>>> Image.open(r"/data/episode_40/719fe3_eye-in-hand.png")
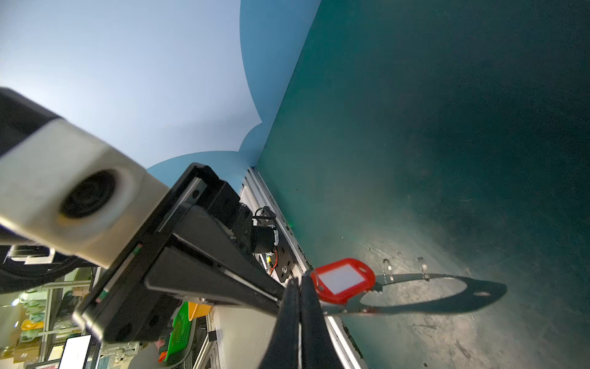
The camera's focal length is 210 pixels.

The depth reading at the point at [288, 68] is 26 inches.
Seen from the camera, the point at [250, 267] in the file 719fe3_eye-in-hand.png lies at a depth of 4 inches.
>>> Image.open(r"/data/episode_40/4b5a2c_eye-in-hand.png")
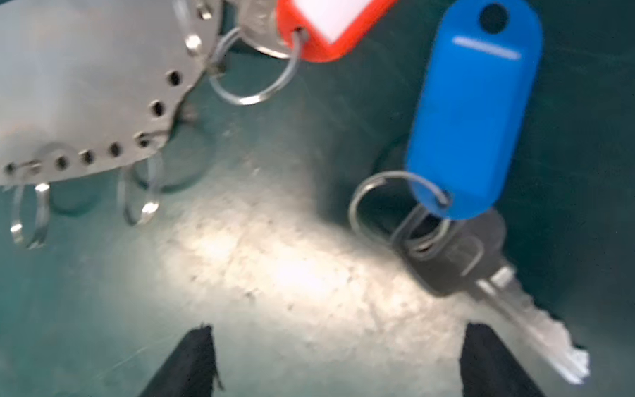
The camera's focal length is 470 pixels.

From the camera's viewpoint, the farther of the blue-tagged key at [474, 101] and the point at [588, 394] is the point at [588, 394].
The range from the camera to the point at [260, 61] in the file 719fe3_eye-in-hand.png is 25 inches.
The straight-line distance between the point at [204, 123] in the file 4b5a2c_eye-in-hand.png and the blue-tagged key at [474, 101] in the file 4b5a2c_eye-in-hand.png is 3 inches.
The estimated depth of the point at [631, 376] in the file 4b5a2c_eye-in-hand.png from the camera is 5 inches.
